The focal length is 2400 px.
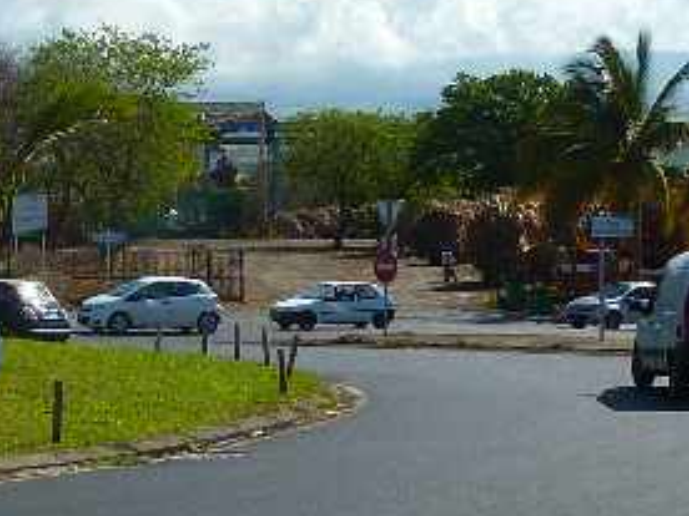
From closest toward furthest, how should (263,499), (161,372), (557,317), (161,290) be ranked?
1. (263,499)
2. (161,372)
3. (161,290)
4. (557,317)

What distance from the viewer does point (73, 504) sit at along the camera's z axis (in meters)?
13.7

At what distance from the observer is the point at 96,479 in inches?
607

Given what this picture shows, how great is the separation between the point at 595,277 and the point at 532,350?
24880mm

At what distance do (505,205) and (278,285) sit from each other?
7.75m

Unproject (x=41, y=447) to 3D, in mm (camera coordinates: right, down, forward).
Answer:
(-2154, 1348, 16976)

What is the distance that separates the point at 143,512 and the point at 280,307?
123ft

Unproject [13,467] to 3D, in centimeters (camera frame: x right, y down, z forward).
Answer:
(-220, 139, 1586)

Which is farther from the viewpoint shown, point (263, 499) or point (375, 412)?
point (375, 412)

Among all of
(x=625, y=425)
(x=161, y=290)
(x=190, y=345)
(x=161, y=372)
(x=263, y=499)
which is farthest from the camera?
(x=161, y=290)

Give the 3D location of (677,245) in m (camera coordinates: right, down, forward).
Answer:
(9.72, -0.36, 70.95)

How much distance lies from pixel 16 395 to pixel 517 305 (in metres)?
41.8

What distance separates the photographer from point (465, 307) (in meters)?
64.5

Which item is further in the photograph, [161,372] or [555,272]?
[555,272]

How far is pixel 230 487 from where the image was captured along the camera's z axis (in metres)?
14.8

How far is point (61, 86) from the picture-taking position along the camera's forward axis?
2904 cm

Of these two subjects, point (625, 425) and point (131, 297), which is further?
point (131, 297)

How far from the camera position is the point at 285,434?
1974 cm

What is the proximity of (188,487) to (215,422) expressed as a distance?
518cm

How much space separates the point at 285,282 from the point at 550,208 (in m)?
14.2

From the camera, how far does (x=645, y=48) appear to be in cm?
5703

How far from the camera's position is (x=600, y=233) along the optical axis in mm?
49460

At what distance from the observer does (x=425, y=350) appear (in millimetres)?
40428
